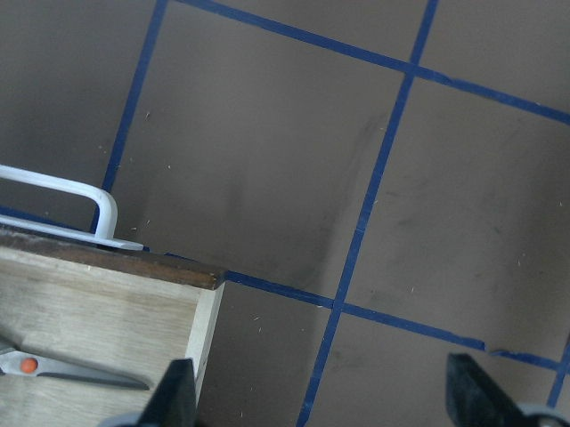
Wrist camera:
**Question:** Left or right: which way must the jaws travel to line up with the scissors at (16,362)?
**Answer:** left

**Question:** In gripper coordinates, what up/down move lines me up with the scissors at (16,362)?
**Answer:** 2.1 in down

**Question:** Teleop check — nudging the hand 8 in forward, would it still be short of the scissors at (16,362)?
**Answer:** nope

